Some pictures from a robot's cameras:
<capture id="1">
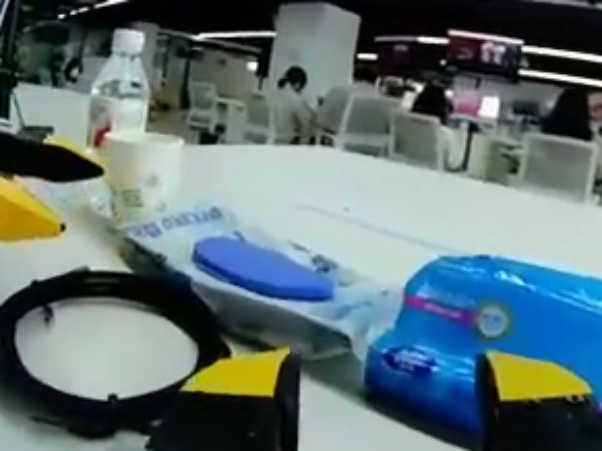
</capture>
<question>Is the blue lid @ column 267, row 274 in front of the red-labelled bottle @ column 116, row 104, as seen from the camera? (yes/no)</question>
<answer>yes</answer>
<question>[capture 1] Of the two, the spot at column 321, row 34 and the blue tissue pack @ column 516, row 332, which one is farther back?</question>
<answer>the spot at column 321, row 34</answer>
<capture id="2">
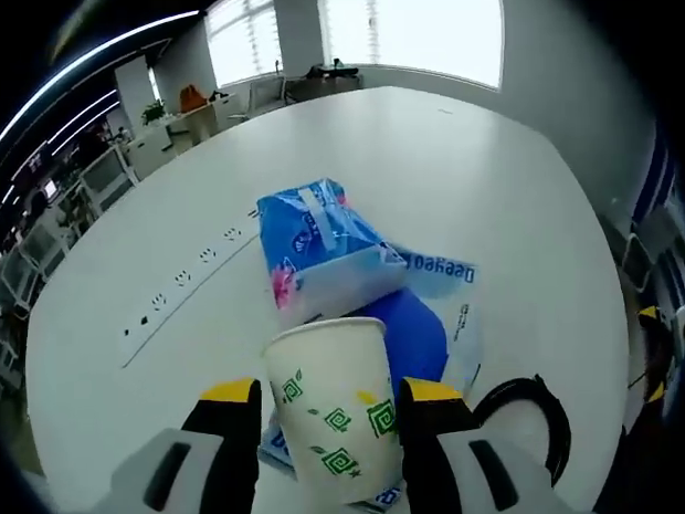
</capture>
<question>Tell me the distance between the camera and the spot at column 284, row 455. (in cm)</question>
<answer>10.0 centimetres</answer>
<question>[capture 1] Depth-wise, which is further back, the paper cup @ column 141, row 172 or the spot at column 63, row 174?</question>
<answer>the paper cup @ column 141, row 172</answer>
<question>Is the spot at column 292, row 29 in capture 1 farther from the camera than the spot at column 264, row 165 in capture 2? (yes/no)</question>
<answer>yes</answer>
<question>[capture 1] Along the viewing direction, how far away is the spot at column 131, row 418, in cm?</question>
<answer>15.3 centimetres</answer>
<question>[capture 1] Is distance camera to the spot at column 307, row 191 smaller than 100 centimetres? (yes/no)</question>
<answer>yes</answer>
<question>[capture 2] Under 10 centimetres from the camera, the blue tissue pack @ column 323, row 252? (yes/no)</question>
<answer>no</answer>
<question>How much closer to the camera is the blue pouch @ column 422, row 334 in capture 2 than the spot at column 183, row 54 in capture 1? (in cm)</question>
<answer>439.0 centimetres</answer>
